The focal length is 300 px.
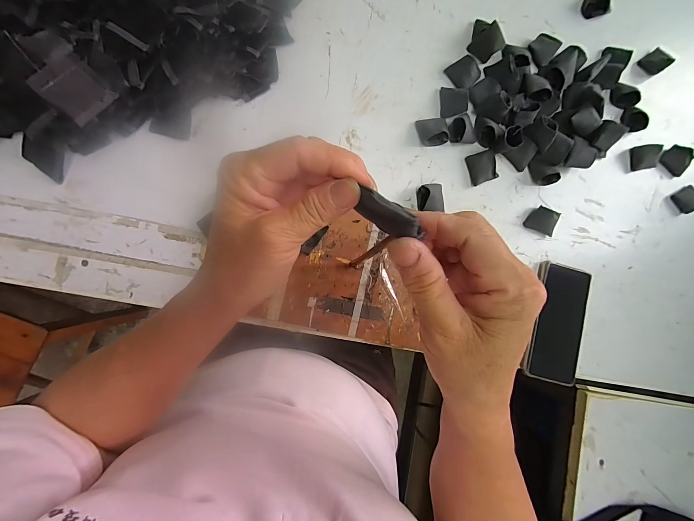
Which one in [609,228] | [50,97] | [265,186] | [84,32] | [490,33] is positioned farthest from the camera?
[609,228]

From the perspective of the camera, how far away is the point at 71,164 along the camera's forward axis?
36.2 centimetres

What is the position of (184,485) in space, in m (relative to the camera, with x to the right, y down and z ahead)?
(-0.095, 0.132, 0.176)

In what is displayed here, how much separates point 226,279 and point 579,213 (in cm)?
50.7

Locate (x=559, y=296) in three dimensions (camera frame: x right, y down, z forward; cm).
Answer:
(31.7, 5.4, 45.0)

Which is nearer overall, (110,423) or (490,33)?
(110,423)

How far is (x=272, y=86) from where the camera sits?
0.39m

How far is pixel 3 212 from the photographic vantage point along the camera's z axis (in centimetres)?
34.9

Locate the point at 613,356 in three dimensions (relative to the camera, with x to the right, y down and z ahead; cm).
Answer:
(38.8, 14.0, 43.8)

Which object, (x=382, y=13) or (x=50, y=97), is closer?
(x=50, y=97)

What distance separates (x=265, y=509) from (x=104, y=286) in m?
0.32

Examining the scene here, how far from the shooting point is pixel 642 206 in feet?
1.52

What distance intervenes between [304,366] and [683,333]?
573 millimetres

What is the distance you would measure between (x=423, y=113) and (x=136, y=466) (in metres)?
0.47

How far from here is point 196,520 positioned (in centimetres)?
16.1

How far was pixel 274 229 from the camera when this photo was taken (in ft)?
0.48

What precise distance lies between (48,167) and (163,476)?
1.222ft

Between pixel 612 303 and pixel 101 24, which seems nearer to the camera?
pixel 101 24

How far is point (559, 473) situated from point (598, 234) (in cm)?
36.0

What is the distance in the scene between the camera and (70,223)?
1.169ft

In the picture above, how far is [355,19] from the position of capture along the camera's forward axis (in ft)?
1.38

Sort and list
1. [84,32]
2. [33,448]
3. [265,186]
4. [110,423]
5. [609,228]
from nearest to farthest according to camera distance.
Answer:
[265,186]
[33,448]
[110,423]
[84,32]
[609,228]

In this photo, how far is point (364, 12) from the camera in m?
0.42
